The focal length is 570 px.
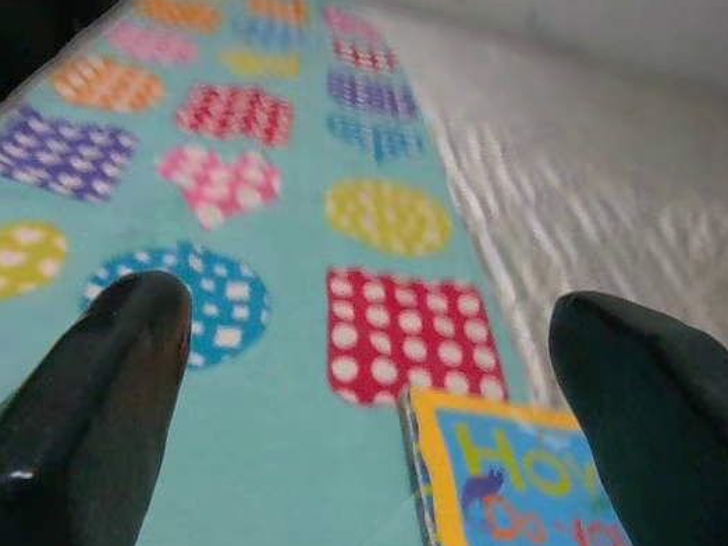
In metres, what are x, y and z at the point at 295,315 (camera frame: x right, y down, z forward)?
(-0.052, 0.032, 0.427)

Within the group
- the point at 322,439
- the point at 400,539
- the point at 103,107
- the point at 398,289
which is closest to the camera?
the point at 400,539

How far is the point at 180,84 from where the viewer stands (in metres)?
0.70

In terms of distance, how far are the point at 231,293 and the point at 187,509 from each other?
0.584 feet

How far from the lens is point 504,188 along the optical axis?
0.71 m

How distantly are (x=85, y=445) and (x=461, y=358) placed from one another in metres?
0.40

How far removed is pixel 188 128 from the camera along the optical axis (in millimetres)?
617

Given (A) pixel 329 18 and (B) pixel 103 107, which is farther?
(A) pixel 329 18

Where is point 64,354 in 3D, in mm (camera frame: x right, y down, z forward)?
(-37, 10, 69)

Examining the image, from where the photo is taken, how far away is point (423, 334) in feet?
1.47

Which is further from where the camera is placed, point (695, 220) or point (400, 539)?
point (695, 220)

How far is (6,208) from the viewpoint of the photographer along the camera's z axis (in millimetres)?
433

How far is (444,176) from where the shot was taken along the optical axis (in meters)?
0.69

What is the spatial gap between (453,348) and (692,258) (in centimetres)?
40.6

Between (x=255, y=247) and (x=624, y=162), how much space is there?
665mm

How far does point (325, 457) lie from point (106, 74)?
0.56m

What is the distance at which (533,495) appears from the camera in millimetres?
340

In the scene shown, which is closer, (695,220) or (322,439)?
(322,439)

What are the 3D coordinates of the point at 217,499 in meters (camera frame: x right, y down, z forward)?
(-0.077, 0.119, 0.294)

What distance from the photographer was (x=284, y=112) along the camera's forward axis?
2.345 ft

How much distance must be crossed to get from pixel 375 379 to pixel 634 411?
323mm

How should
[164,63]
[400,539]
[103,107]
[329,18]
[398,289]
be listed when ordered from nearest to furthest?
1. [400,539]
2. [398,289]
3. [103,107]
4. [164,63]
5. [329,18]

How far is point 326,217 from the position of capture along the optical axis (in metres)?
0.55
